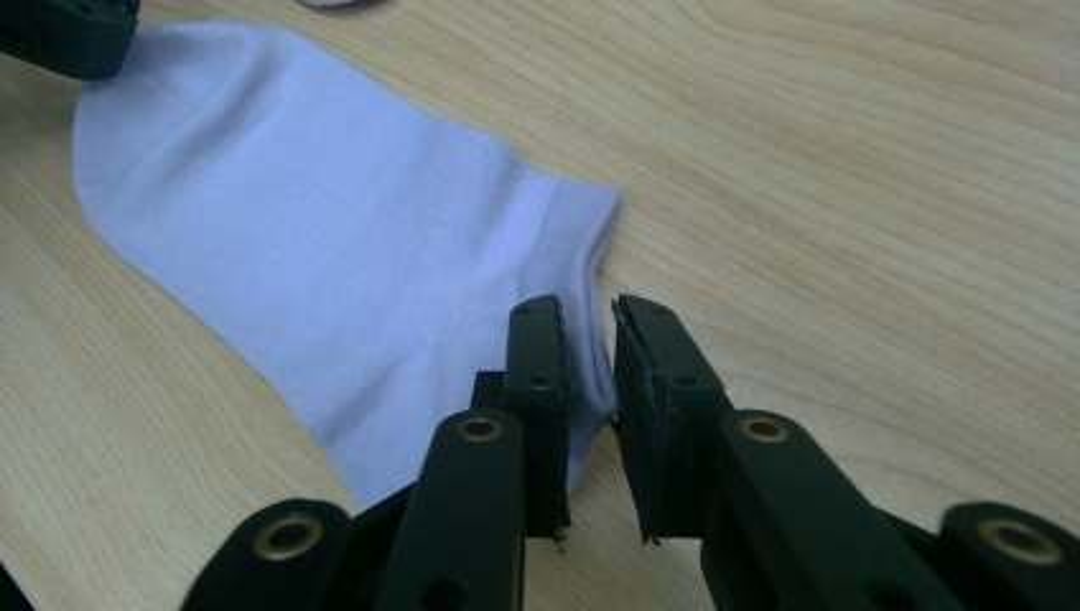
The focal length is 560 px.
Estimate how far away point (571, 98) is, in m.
0.157
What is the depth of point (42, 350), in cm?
14.4
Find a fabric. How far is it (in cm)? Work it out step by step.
Pixel: (342, 222)
Edge pixels: (280, 391), (417, 107)
Size in pixels = sqrt((417 - 280)**2 + (391 - 107)**2) = 315 px
Physical size ~ 8.5 cm
Distance from the camera = focal length * physical size / size in pixels = 560 * 8.5 / 315 = 15.1 cm
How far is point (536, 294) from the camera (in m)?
0.117
